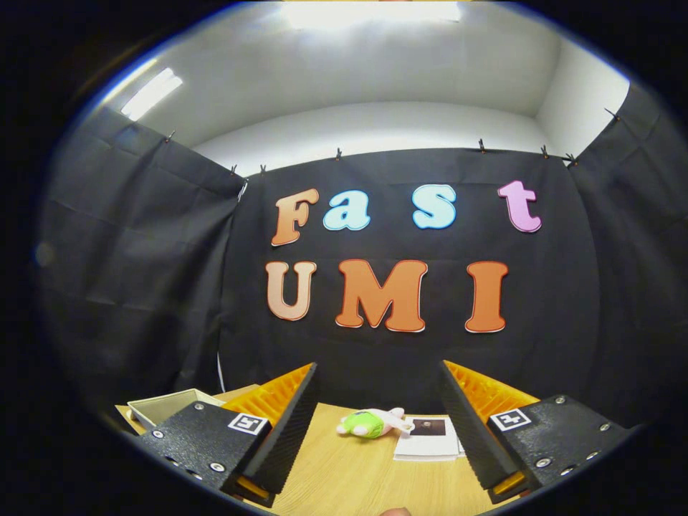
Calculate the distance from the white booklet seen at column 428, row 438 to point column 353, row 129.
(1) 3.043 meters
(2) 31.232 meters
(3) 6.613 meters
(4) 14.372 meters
(1)
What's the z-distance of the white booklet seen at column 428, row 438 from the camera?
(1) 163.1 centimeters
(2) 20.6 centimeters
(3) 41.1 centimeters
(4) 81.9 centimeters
(3)
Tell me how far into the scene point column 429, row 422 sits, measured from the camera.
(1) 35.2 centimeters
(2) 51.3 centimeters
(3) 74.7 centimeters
(2)
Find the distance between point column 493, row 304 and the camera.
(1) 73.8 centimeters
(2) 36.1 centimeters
(1)
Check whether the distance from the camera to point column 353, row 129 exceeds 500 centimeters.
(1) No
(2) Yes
(1)
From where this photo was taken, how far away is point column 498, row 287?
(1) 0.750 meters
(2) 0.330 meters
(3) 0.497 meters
(1)
